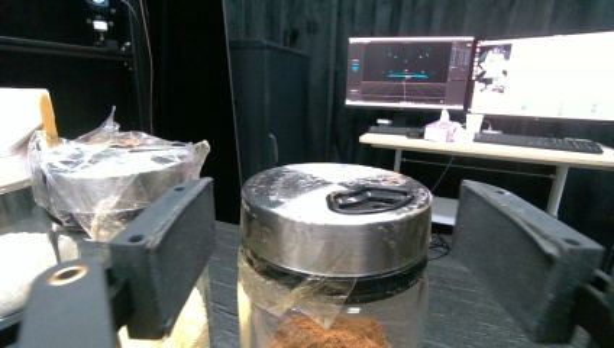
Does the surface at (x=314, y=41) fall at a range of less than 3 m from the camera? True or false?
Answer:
true
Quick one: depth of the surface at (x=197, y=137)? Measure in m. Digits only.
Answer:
1.44
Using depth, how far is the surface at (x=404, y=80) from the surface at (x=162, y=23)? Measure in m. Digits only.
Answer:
1.16
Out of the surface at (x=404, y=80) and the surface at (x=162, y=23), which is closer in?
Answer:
surface at (x=162, y=23)
